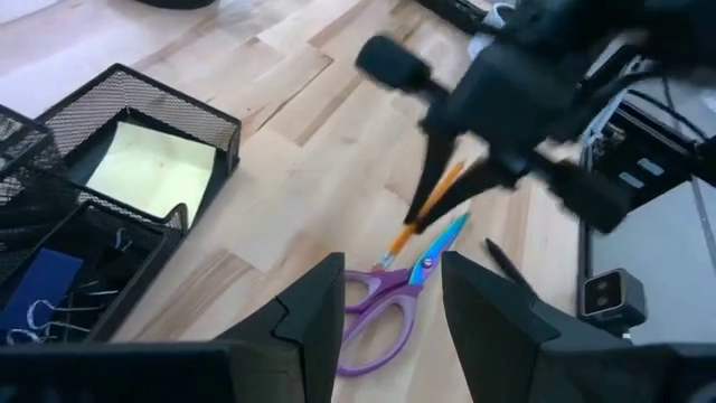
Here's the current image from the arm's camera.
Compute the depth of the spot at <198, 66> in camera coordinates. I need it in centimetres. About 36.5 centimetres from the camera.
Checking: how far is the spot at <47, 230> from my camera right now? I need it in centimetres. Looks like 20.5 centimetres.
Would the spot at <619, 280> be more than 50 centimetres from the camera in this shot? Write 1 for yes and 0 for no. 0
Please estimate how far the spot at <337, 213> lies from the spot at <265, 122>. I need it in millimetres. Straight line: 118 millimetres.
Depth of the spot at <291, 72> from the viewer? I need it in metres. Looks like 0.411 metres.
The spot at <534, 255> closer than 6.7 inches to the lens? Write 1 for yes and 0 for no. 0
